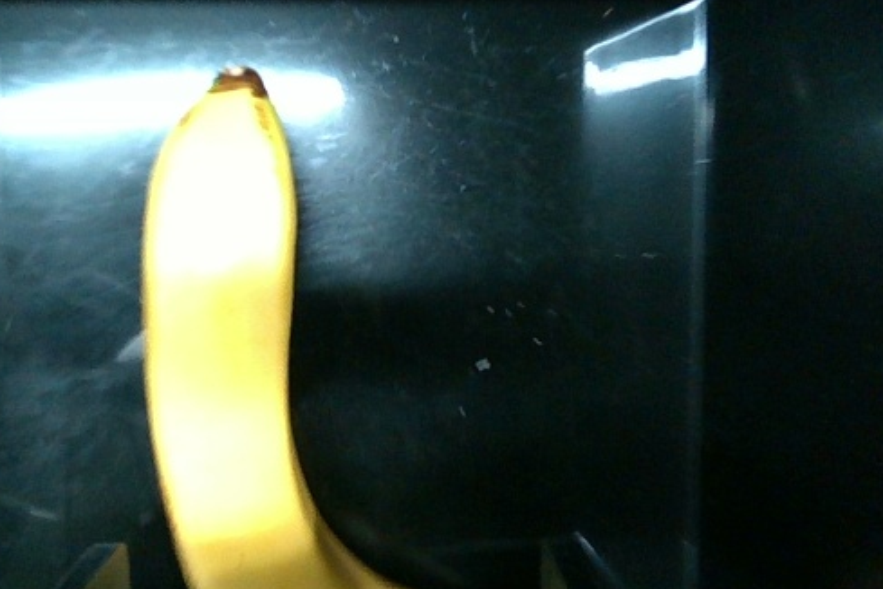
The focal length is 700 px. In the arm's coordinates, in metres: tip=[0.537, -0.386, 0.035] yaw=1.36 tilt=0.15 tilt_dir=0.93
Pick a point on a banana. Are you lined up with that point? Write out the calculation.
Banana: pixel (235, 448)
Where the gripper would land: (335, 533)
Error right in the picture ≈ -0.022 m
Error up in the picture ≈ 0.028 m
Picture right, in the arm's axes = (cos(yaw), sin(yaw)) = (cos(1.36), sin(1.36)) = (0.209, 0.978)
Picture up, in the arm's axes = (-sin(yaw), cos(yaw)) = (-0.978, 0.209)
Move = error right × picture right + error up × picture up = -0.022 × (0.209, 0.978) + 0.028 × (-0.978, 0.209) = (-0.032, -0.016) m
Target = tip + move = (0.537, -0.386) + (-0.032, -0.016) = (0.505, -0.402) m
Distance to move = √((-0.032)² + (-0.016)²) = 0.036 m
Lined up (within 0.02 m)? 0.036 ≥ 0.02, so no
